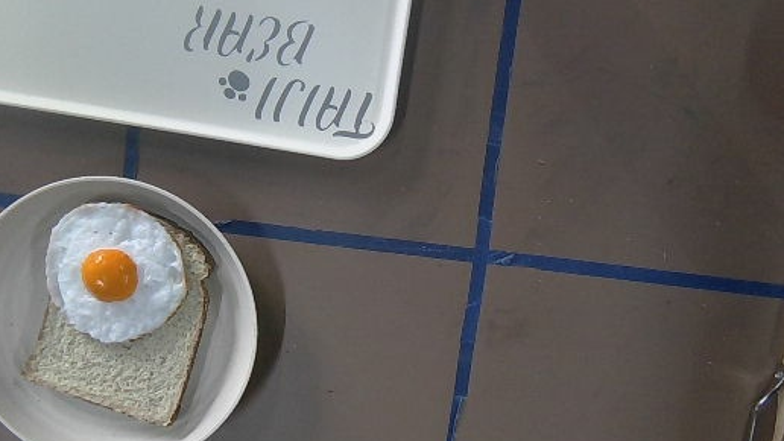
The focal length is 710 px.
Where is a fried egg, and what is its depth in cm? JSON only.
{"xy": [114, 269], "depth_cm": 45.4}
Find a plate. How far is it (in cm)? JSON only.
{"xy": [3, 295], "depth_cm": 48.1}
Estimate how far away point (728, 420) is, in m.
0.511
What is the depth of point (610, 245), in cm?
49.2
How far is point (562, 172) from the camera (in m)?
0.485
